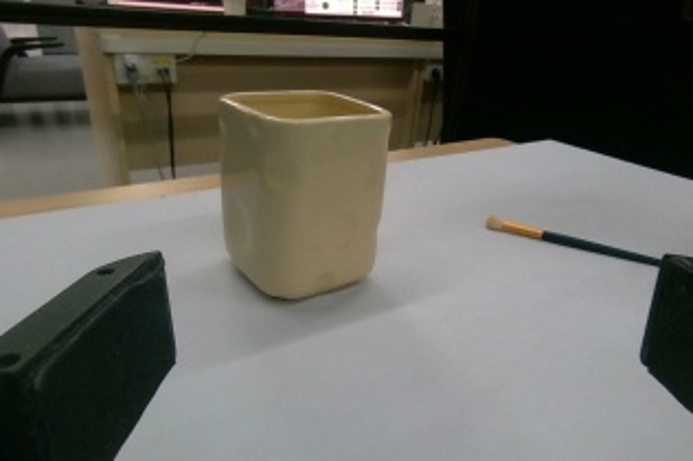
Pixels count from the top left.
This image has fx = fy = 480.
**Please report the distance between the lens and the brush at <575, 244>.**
Estimated at 15.7 in.

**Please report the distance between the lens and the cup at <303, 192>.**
Estimated at 10.1 in.

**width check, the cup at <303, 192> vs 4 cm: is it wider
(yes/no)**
yes

